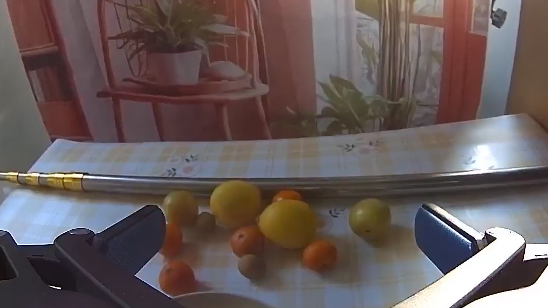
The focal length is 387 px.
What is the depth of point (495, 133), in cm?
57.7
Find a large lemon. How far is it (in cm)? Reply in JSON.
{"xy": [287, 223], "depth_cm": 39.7}
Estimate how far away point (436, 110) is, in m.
0.837
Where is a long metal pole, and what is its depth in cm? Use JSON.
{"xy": [308, 182], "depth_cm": 47.9}
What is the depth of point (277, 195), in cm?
46.0
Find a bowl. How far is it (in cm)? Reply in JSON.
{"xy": [215, 299], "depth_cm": 33.5}
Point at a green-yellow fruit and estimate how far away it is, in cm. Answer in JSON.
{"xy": [369, 219], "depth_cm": 40.1}
